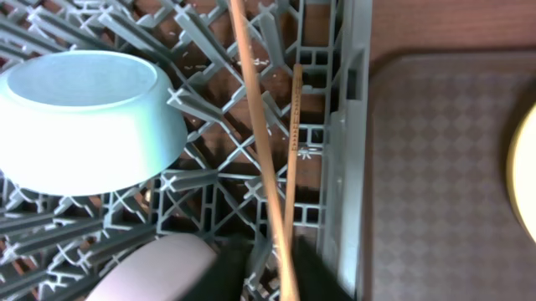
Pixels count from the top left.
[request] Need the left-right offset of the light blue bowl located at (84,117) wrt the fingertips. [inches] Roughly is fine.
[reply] 4 inches to the left
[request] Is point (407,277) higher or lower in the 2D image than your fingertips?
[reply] Lower
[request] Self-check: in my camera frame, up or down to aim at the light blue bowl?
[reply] Up
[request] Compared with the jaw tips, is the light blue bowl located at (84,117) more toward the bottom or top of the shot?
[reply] Top
